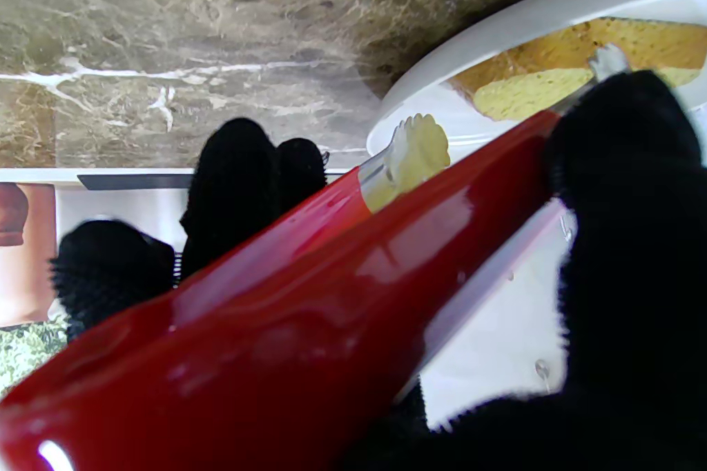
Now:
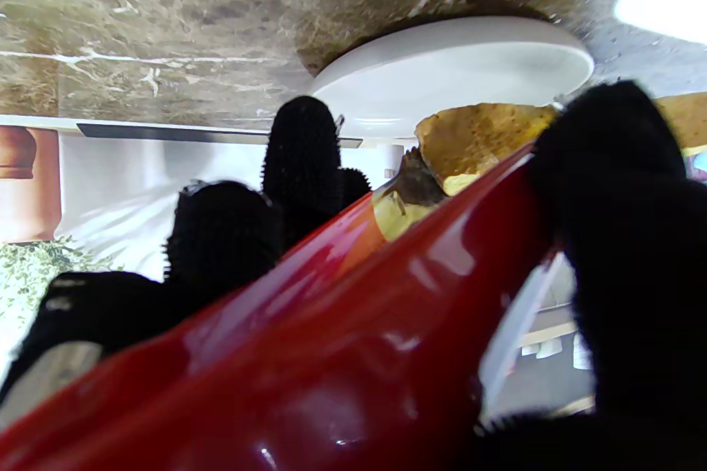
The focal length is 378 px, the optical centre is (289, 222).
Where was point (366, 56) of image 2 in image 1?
[489, 34]
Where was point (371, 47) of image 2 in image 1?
[493, 21]
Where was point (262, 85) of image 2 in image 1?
[310, 104]
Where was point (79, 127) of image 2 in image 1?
[80, 179]
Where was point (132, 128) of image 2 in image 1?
[143, 176]
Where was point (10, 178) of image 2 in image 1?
out of view
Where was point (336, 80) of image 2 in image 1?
[435, 78]
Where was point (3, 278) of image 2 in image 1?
out of view
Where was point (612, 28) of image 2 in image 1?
out of view
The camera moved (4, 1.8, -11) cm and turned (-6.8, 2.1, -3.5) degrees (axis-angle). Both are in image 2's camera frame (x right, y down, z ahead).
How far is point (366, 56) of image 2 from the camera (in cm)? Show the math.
Match in image 1: (489, 34)
Lens distortion: small
Without the rotation = (489, 34) rotated by (6.8, -2.1, 3.5) degrees = (497, -8)
Shift in x = 497 − 366 = 131 px
Pixels from centre = 497 − 289 = 208 px
Depth = (focal length × move right − pixels from centre × move ahead) / shift = (378 × 4 − 208 × (-11)) / 131 = (1512 − (-2288)) / 131 = 3800 / 131 = 29.0 cm
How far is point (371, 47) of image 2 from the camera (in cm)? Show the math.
Match in image 1: (493, 21)
Lens distortion: small
Without the rotation = (493, 21) rotated by (6.8, -2.1, 3.5) degrees = (503, -22)
Shift in x = 503 − 371 = 132 px
Pixels from centre = 503 − 289 = 214 px
Depth = (focal length × move right − pixels from centre × move ahead) / shift = (378 × 4 − 214 × (-11)) / 132 = (1512 − (-2354)) / 132 = 3866 / 132 = 29.3 cm
